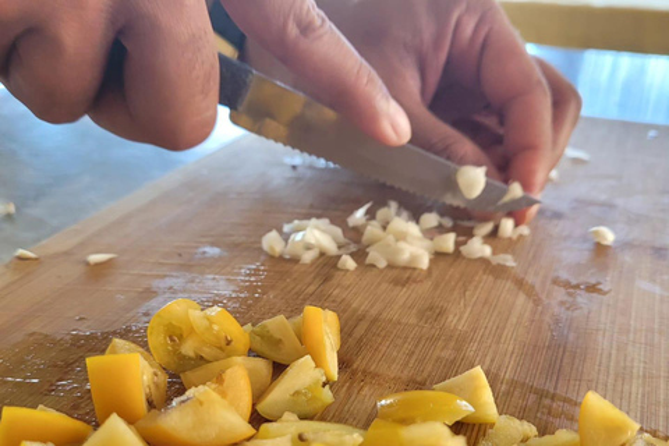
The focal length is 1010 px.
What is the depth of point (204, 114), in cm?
33.5
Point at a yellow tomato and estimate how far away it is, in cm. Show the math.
Position in the image: (423, 407)
Endpoints: (377, 407), (473, 407)
Apparent size = 473 - 377 = 96 px
True size ≈ 2.4 cm
Depth = focal length * true size / apparent size = 1010 * 2.4 / 96 = 25.2 cm
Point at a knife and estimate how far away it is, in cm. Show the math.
Position in the image: (344, 140)
Endpoints: (222, 87), (534, 204)
Apparent size = sqrt((534 - 222)^2 + (204 - 87)^2) = 333 px
True size ≈ 11.7 cm
Depth = focal length * true size / apparent size = 1010 * 11.7 / 333 = 35.5 cm
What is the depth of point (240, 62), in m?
0.34
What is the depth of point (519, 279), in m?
0.33
